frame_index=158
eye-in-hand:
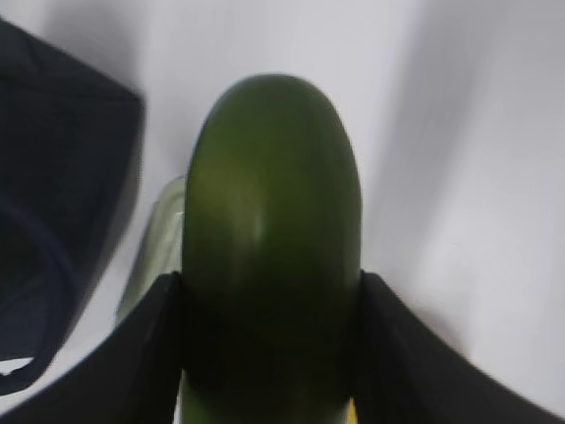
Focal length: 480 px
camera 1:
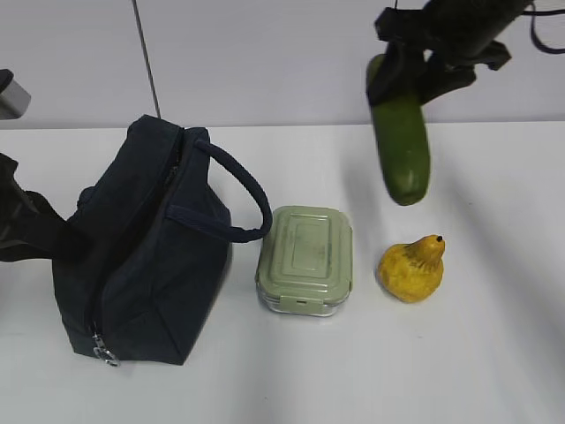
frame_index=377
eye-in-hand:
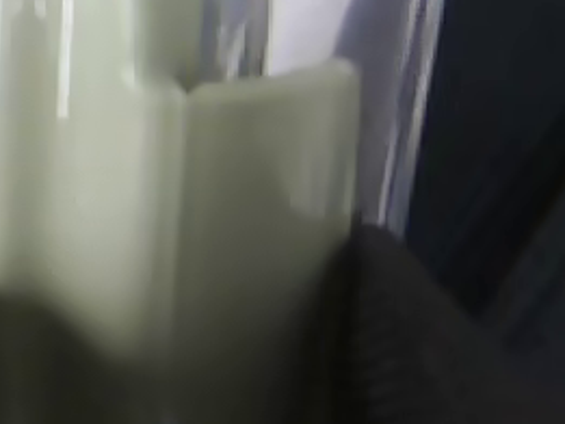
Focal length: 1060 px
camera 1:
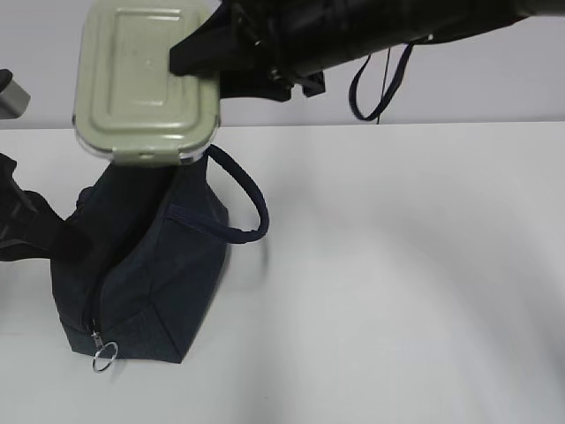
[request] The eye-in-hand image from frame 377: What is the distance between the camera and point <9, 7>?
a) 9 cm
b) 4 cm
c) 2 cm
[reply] a) 9 cm
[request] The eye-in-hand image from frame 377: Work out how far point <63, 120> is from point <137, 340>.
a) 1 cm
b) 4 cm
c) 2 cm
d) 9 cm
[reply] c) 2 cm
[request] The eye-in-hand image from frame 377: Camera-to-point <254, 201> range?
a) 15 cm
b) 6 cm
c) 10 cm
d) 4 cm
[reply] c) 10 cm
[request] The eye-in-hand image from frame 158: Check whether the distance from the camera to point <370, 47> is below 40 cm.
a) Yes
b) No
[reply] a) Yes
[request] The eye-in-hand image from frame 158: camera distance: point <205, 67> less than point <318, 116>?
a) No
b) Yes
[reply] a) No
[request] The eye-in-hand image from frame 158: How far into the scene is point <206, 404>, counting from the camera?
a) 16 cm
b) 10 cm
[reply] b) 10 cm
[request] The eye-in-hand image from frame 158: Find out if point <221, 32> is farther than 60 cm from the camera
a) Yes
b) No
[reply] b) No
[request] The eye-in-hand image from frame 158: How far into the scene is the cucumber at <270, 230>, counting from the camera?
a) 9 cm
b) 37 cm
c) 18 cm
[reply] a) 9 cm
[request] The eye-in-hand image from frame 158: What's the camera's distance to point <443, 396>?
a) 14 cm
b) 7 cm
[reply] b) 7 cm
